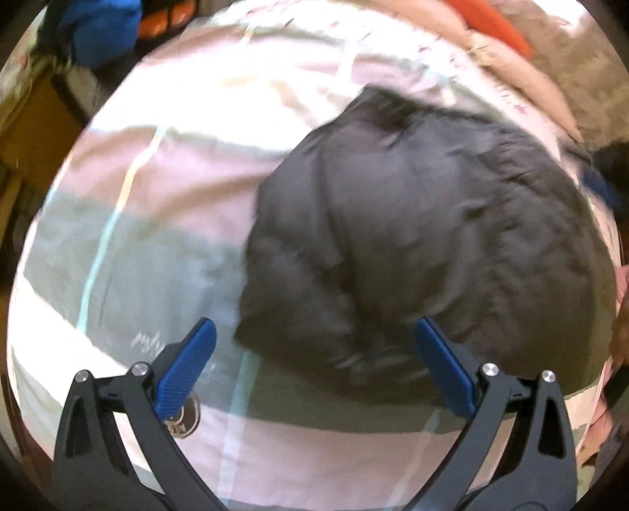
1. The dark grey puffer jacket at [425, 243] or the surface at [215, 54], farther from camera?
The surface at [215, 54]
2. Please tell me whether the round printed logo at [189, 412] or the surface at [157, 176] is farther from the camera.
The surface at [157, 176]
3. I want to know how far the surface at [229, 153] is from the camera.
24.7cm
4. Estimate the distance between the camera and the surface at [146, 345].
19.0cm
